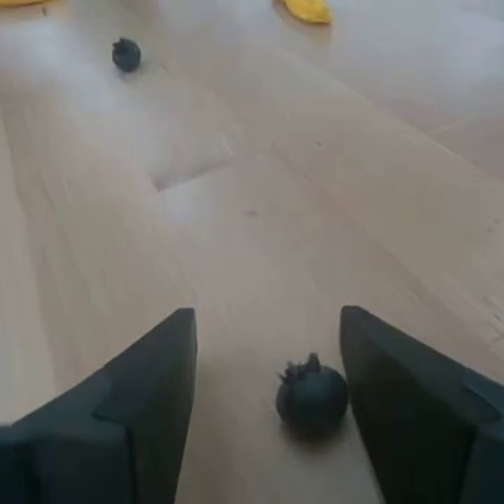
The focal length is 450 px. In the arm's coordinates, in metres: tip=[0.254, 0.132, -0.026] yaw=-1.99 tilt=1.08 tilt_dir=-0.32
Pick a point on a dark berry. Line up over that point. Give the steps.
Dark berry: at (312, 396)
Where the gripper would land: (277, 325)
Gap right in the picture: about 0.007 m
Gap up in the picture: about -0.021 m
Picture right, in the arm's axes = (cos(yaw), sin(yaw)) = (cos(-1.99), sin(-1.99)) = (-0.407, -0.913)
Picture up, in the arm's axes = (-sin(yaw), cos(yaw)) = (0.913, -0.407)
Move = gap right * picture right + gap up * picture up = 0.007 * (-0.407, -0.913) + (-0.021) * (0.913, -0.407) = (-0.022, 0.002) m
New position = tip + move = (0.254, 0.132) + (-0.022, 0.002) = (0.232, 0.134) m
Length of the move = sqrt((-0.022)^2 + 0.002^2) = 0.022 m
Lined up already (within 0.02 m)? 0.022 >= 0.02, so no
